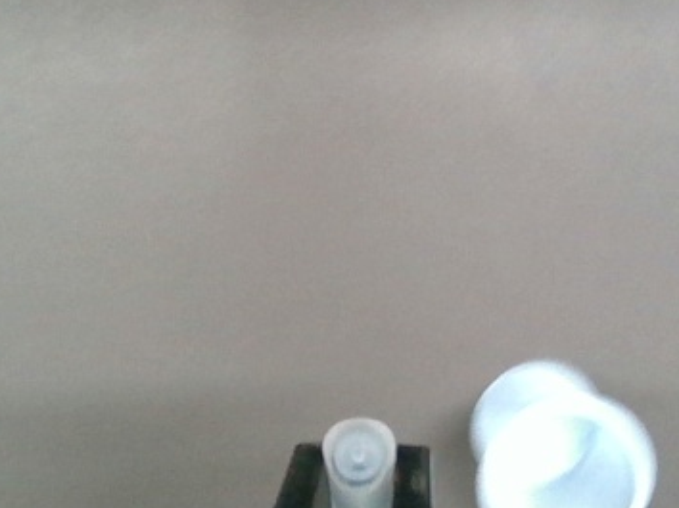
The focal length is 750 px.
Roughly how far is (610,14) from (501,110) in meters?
0.093

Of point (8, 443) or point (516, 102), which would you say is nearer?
point (516, 102)

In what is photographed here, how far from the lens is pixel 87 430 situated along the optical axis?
1.687ft

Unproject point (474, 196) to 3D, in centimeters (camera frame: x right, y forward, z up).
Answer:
(8.9, 48.0, 3.8)

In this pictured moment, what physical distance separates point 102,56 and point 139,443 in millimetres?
257

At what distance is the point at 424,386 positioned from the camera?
49.6cm

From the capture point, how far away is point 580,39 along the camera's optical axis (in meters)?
0.465

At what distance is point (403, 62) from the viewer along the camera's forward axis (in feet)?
1.555

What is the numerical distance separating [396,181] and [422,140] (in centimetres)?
3.1

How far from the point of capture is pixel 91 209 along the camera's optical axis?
0.498 meters

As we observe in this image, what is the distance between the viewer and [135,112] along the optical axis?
48.9cm

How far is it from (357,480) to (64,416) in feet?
1.377

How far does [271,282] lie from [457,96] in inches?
6.76

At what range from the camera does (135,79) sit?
48.7 cm

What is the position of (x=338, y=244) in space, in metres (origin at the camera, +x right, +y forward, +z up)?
(0.000, 0.489, 0.007)

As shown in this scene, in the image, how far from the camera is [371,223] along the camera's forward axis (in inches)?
19.15

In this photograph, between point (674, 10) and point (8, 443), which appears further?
point (8, 443)

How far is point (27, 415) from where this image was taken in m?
0.516

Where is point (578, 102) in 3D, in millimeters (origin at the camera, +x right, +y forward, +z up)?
(155, 469, 98)

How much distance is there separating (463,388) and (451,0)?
254mm
